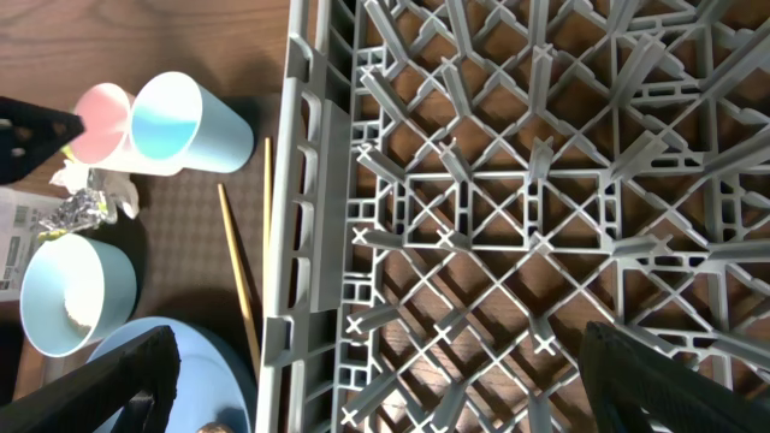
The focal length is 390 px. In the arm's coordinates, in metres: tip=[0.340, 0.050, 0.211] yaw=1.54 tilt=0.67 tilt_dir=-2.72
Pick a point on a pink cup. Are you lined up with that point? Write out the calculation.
Pink cup: at (102, 148)
Going straight down, the gripper lands at: (474, 304)
Error right in the image ≈ -0.311 m
Error up in the image ≈ 0.130 m
Image right, in the arm's axes = (cos(yaw), sin(yaw)) = (cos(1.54), sin(1.54)) = (0.031, 1.000)
Image up, in the arm's axes = (-sin(yaw), cos(yaw)) = (-1.000, 0.031)
Move = error right * image right + error up * image up = -0.311 * (0.031, 1.000) + 0.130 * (-1.000, 0.031) = (-0.140, -0.307) m
Goal = tip + move = (0.340, 0.050) + (-0.140, -0.307) = (0.200, -0.257) m
Distance to move = sqrt((-0.140)^2 + (-0.307)^2) = 0.337 m
Lined up (within 0.02 m)? 0.337 >= 0.02, so no
